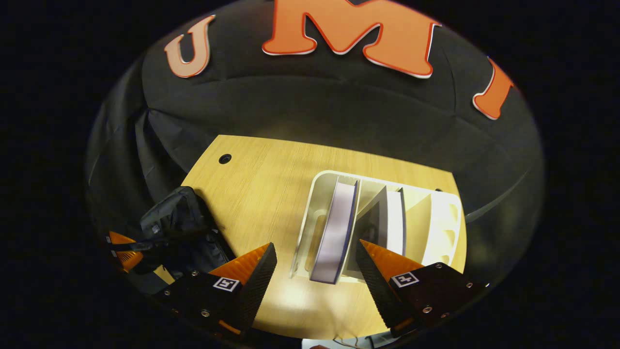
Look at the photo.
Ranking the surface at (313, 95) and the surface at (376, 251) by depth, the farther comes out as the surface at (313, 95).
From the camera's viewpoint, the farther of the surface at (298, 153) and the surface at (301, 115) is the surface at (298, 153).
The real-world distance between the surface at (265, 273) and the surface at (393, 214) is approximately 16.5 centimetres.
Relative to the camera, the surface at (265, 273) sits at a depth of 10.2 centimetres.
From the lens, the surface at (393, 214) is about 17.6 centimetres away.
